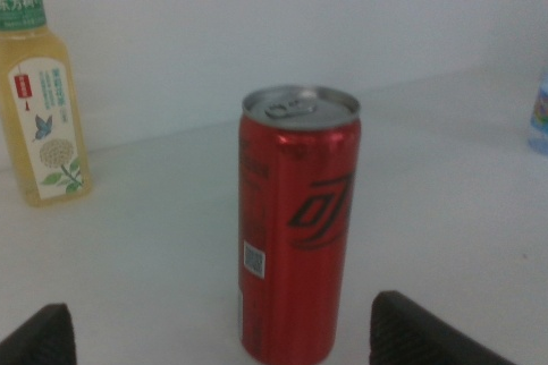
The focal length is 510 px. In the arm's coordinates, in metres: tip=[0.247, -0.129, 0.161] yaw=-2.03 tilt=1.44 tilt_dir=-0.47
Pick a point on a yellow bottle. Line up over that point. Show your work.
Yellow bottle: pixel (39, 108)
Spot straight below the gripper: below the image
Offset right in the image ≈ -0.136 m
Offset up in the image ≈ 0.309 m
Image right, in the arm's axes = (cos(yaw), sin(yaw)) = (cos(-2.03), sin(-2.03)) = (-0.443, -0.896)
Image up, in the arm's axes = (-sin(yaw), cos(yaw)) = (0.896, -0.443)
Move = offset right * image right + offset up * image up = -0.136 * (-0.443, -0.896) + 0.309 * (0.896, -0.443) = (0.337, -0.015) m
New position = tip + move = (0.247, -0.129) + (0.337, -0.015) = (0.584, -0.144) m
Length of the move = sqrt(0.337^2 + (-0.015)^2) = 0.337 m
Lined up before the move (within 0.02 m)? 0.337 >= 0.02, so no
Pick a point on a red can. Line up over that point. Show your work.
Red can: pixel (300, 227)
Spot straight below the gripper: below the image
Offset right in the image ≈ 0.039 m
Offset up in the image ≈ 0.111 m
Image right, in the arm's axes = (cos(yaw), sin(yaw)) = (cos(-2.03), sin(-2.03)) = (-0.443, -0.896)
Image up, in the arm's axes = (-sin(yaw), cos(yaw)) = (0.896, -0.443)
Move = offset right * image right + offset up * image up = 0.039 * (-0.443, -0.896) + 0.111 * (0.896, -0.443) = (0.082, -0.084) m
New position = tip + move = (0.247, -0.129) + (0.082, -0.084) = (0.329, -0.213) m
Length of the move = sqrt(0.082^2 + (-0.084)^2) = 0.117 m
Lined up before the move (within 0.02 m)? 0.117 >= 0.02, so no
